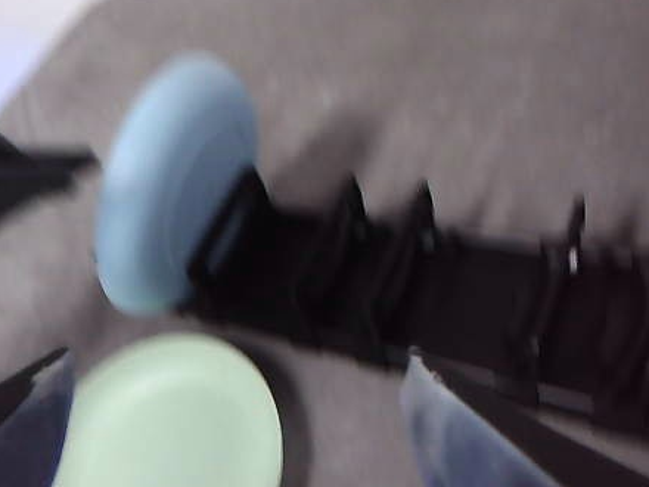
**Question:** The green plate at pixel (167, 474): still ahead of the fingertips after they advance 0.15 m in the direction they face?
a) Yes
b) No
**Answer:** a)

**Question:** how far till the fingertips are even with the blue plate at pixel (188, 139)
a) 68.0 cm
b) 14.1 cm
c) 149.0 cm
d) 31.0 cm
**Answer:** d)

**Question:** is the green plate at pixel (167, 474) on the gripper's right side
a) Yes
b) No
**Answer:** b)

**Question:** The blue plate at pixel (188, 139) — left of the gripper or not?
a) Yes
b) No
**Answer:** a)

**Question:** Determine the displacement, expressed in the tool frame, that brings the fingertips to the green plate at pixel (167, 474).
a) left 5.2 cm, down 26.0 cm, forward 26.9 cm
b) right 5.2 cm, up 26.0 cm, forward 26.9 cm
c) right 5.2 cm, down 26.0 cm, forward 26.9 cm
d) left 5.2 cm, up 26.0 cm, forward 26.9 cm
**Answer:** a)

